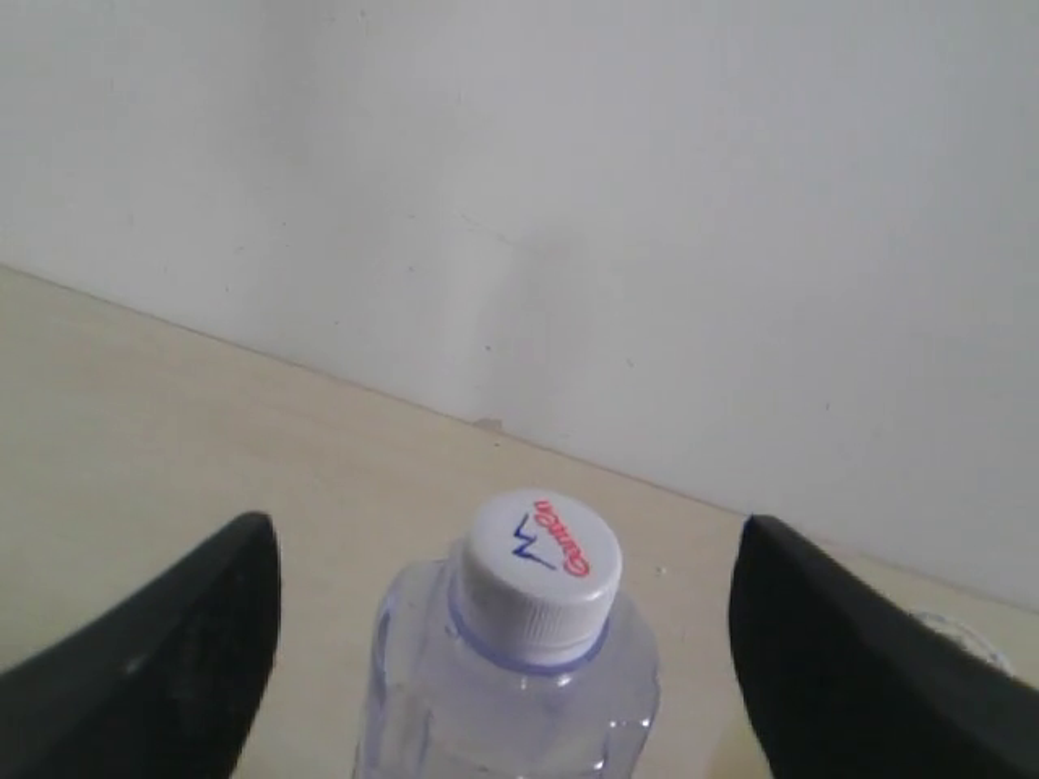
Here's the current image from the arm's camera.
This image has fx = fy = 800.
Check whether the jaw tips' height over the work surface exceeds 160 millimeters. yes
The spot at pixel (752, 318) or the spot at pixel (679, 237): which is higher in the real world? the spot at pixel (679, 237)
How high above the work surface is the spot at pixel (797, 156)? 243 millimeters
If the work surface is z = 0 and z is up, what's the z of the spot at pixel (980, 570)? 17 millimeters
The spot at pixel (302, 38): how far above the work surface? 237 millimeters
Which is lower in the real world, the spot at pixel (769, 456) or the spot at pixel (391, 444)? the spot at pixel (391, 444)
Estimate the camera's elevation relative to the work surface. 333 millimeters
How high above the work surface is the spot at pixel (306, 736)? 0 millimeters
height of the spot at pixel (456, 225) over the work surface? 147 millimeters
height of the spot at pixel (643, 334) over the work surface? 110 millimeters
